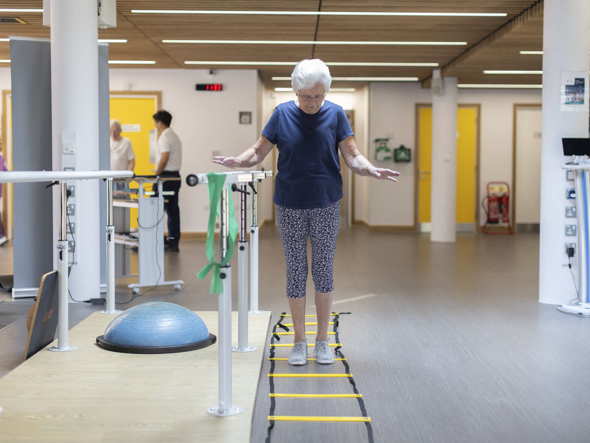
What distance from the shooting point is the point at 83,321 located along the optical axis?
11.8 ft

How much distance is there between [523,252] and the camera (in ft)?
26.2

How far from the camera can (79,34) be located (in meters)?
4.41

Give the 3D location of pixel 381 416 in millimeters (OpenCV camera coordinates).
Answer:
(337, 757, 2345)

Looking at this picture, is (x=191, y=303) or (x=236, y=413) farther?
(x=191, y=303)

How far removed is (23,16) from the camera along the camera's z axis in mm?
6433

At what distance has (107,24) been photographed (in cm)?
489

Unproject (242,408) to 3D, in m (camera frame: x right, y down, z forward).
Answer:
(-0.19, 0.69, 2.24)

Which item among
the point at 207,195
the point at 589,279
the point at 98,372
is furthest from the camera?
the point at 207,195

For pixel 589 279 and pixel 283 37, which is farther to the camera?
pixel 283 37

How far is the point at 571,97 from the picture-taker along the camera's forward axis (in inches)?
181

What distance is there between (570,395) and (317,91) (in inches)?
67.7

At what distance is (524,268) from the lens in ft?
21.3

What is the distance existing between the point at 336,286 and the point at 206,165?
15.8 ft

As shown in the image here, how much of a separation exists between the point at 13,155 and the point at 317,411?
3.47 meters

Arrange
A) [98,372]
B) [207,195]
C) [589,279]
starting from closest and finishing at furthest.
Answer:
1. [98,372]
2. [589,279]
3. [207,195]

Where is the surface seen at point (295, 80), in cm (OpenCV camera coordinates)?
(0, -63, 269)

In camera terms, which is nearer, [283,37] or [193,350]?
[193,350]

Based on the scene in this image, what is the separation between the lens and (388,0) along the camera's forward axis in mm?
5588

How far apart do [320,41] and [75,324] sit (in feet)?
15.9

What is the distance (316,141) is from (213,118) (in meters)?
6.97

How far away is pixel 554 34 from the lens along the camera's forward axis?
4.65 m

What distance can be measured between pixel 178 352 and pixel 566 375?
188 centimetres
